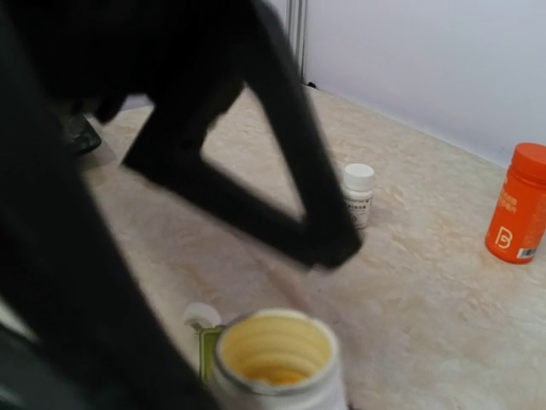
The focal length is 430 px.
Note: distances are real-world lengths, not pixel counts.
The Euclidean distance from pixel (329, 135) to pixel (455, 233) measures twenty-eight centimetres.
The camera is separated from pixel (432, 371) by twenty-eight centimetres.
Weighing pixel (395, 118) against pixel (252, 127) for camera distance, the nearer is pixel (252, 127).
Checking pixel (345, 26) against pixel (373, 207), the farther from the camera turns out to be pixel (345, 26).
Looking at pixel (329, 135) and pixel (455, 233), the one further back is pixel (329, 135).
